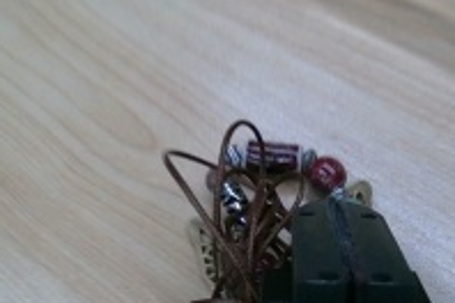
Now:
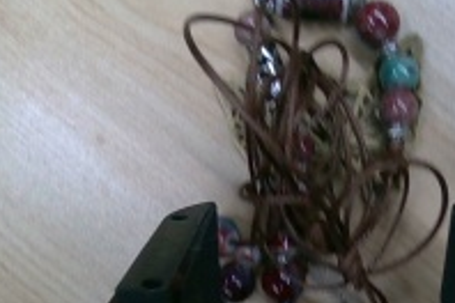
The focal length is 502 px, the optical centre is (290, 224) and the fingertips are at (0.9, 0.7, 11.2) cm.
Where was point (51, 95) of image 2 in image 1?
[33, 240]
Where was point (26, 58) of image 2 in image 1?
[17, 210]
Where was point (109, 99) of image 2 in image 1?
[86, 242]
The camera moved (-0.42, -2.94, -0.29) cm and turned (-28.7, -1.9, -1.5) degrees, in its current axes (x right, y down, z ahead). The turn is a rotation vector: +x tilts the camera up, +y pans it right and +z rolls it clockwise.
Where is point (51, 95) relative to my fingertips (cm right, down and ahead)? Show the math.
Same point in image 1: (33, 240)
Lens distortion: small
With the camera's turn undone = (33, 240) rotated by (28.7, 1.9, 1.5) degrees = (27, -36)
Disparity in y = -36 - 95 = -131 px
Pixels from centre = -36 - 224 = -260 px
Depth = (focal length * move down - pixels from centre * move ahead) / disparity = (502 * (-2.94) - (-260) * (-0.29)) / (-131) = (-1475.88 - 75.4) / (-131) = -1551.28 / (-131) = 11.8 cm
Right of the camera = (x - centre x) * depth / focal length = (51 - 290) * 11.8 / 502 = -5.6 cm
Down from the camera = (y - centre y) * depth / focal length = (95 - 224) * 11.8 / 502 = -3.0 cm
Offset = (right, down, depth) - fingertips = (-5.6, -3.0, 11.8) - (0.9, 0.7, 11.2) = (-6.5, -3.7, 0.6) cm
Would closing now pinch that exact spot? no
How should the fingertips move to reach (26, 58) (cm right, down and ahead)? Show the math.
Same point in image 1: (17, 210)
Lens distortion: small
With the camera's turn undone = (17, 210) rotated by (28.7, 1.9, 1.5) degrees = (1, -75)
Disparity in y = -75 - 58 = -133 px
Pixels from centre = -75 - 224 = -299 px
Depth = (focal length * move down - pixels from centre * move ahead) / disparity = (502 * (-2.94) - (-299) * (-0.29)) / (-133) = (-1475.88 - 86.71) / (-133) = -1562.59 / (-133) = 11.7 cm
Right of the camera = (x - centre x) * depth / focal length = (26 - 290) * 11.7 / 502 = -6.2 cm
Down from the camera = (y - centre y) * depth / focal length = (58 - 224) * 11.7 / 502 = -3.9 cm
Offset = (right, down, depth) - fingertips = (-6.2, -3.9, 11.7) - (0.9, 0.7, 11.2) = (-7.1, -4.6, 0.5) cm
Would closing now pinch that exact spot? no
